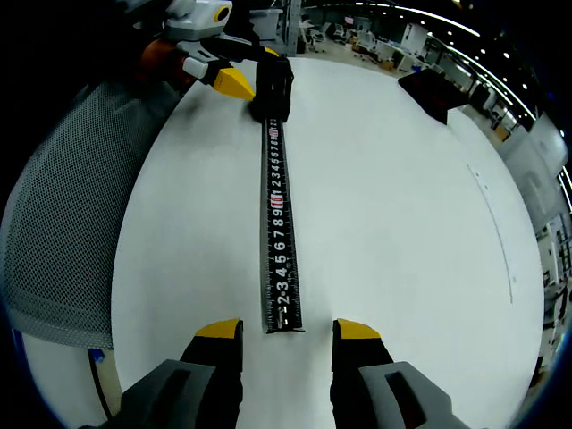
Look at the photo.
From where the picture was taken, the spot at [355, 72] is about 338mm away.
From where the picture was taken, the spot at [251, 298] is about 137mm away.
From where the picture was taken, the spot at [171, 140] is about 204mm away.
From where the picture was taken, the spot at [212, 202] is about 168mm away.
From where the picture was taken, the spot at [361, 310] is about 136mm away.
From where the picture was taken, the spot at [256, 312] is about 133mm away.
